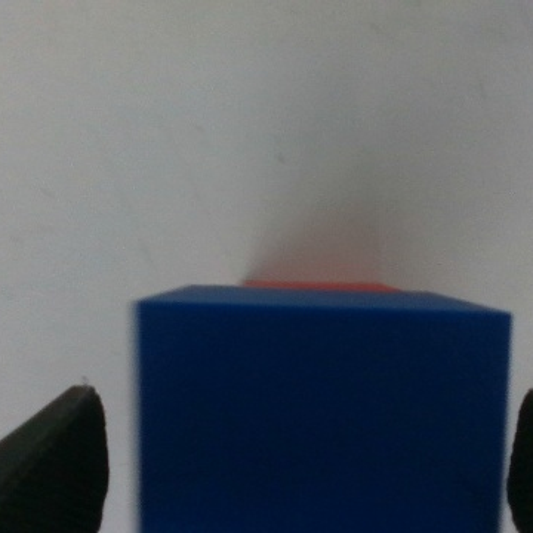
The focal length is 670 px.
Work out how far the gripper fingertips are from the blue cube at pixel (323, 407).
The straight-line distance between the gripper tips and the blue cube at pixel (323, 407) is 0.009 m.

